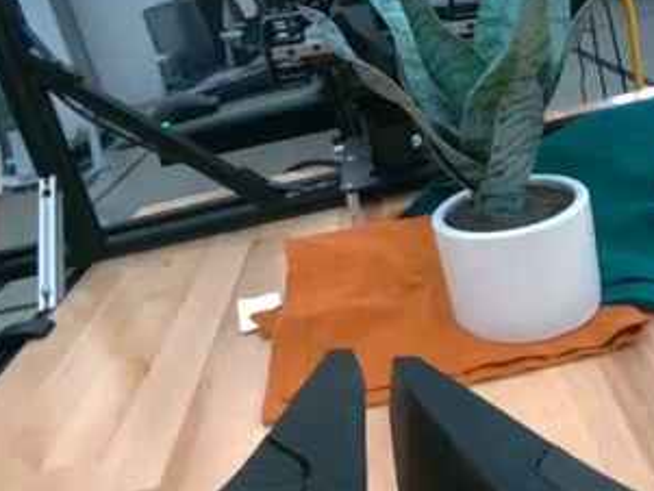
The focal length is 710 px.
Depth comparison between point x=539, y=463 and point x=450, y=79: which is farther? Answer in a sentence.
Of point x=539, y=463 and point x=450, y=79, the one sitting further away is point x=450, y=79.
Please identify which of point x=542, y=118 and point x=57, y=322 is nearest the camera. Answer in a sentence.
In this photo, of point x=542, y=118 and point x=57, y=322, the one closer to the camera is point x=542, y=118.
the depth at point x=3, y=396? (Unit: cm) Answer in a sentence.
From the look of it, point x=3, y=396 is 54.2 cm from the camera.
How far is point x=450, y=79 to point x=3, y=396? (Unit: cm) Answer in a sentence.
Point x=3, y=396 lies at a distance from point x=450, y=79 of about 41.4 cm.
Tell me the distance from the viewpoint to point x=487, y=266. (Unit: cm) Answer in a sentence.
The camera depth at point x=487, y=266 is 42.1 cm.
